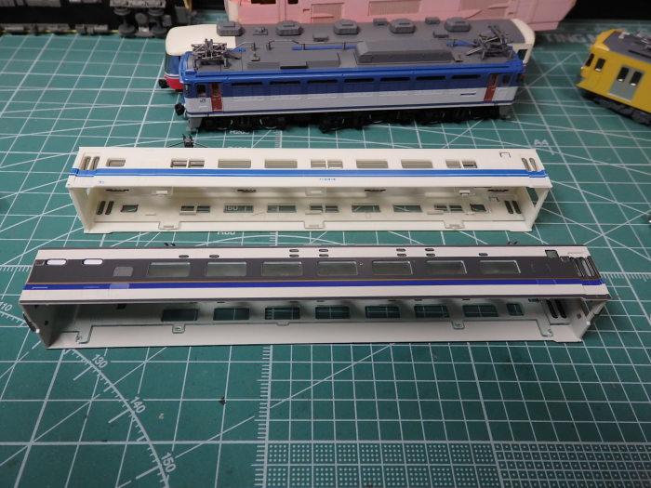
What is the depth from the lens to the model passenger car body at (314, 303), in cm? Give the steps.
Edge pixels: (17, 300), (610, 293)
Actual size across the view ≈ 14.7 cm
Apparent size = √((610 - 17)² + (300 - 293)²) = 593 px
Focal length ≈ 510 px
Depth = focal length · actual size / apparent size = 510 · 14.7 / 593 = 12.6 cm
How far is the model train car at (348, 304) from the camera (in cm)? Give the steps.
Edge pixels: (18, 297), (608, 297)
Actual size across the view ≈ 14.6 cm
Apparent size = 608 - 18 = 590 px
Depth = focal length · actual size / apparent size = 510 · 14.6 / 590 = 12.6 cm
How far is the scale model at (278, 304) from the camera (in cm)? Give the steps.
Edge pixels: (18, 297), (608, 297)
Actual size across the view ≈ 14.6 cm
Apparent size = 608 - 18 = 590 px
Depth = focal length · actual size / apparent size = 510 · 14.6 / 590 = 12.6 cm
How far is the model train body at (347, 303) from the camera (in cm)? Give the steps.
Edge pixels: (17, 299), (609, 292)
Actual size across the view ≈ 14.7 cm
Apparent size = √((609 - 17)² + (299 - 292)²) = 592 px
Depth = focal length · actual size / apparent size = 510 · 14.7 / 592 = 12.7 cm
